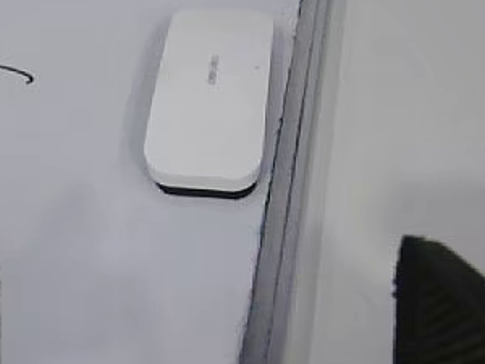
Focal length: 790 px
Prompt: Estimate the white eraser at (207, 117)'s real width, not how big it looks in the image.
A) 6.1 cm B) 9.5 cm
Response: A)

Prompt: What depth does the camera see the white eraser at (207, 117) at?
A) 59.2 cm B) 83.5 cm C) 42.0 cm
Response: C)

